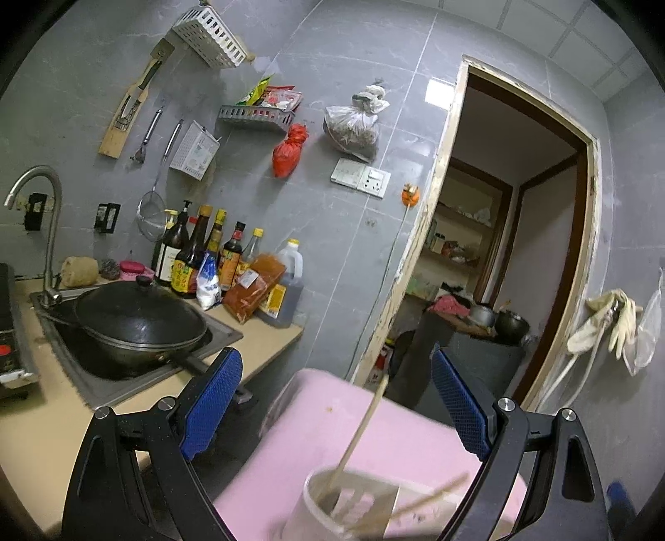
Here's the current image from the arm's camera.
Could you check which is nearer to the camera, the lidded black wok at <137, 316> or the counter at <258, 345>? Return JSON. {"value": "lidded black wok"}
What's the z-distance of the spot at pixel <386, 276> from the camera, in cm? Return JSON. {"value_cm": 75.9}
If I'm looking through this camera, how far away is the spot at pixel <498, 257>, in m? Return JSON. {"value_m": 1.744}
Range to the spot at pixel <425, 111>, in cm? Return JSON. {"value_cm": 69.1}
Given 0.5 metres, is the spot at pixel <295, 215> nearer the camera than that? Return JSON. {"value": false}
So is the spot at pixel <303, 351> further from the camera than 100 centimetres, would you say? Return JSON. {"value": false}
